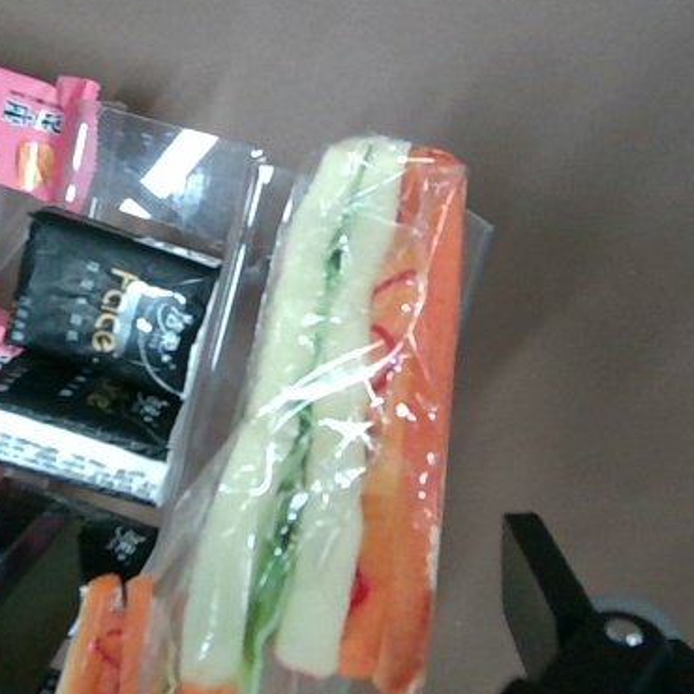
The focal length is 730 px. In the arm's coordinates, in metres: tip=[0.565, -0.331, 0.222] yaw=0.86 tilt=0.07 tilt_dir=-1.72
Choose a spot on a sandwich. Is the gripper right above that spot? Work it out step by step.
Sandwich: at (344, 406)
Spot straight below the gripper: (296, 521)
Gap right in the image ≈ 0.009 m
Gap up in the image ≈ 0.021 m
Image right, in the arm's axes = (cos(yaw), sin(yaw)) = (cos(0.86), sin(0.86)) = (0.652, 0.758)
Image up, in the arm's axes = (-sin(yaw), cos(yaw)) = (-0.758, 0.652)
Move = gap right × image right + gap up × image up = 0.009 × (0.652, 0.758) + 0.021 × (-0.758, 0.652) = (-0.010, 0.021) m
Target = tip + move = (0.565, -0.331) + (-0.010, 0.021) = (0.555, -0.310) m
Distance to move = √((-0.010)² + 0.021²) = 0.023 m
Lined up (within 0.02 m)? 0.023 ≥ 0.02, so no
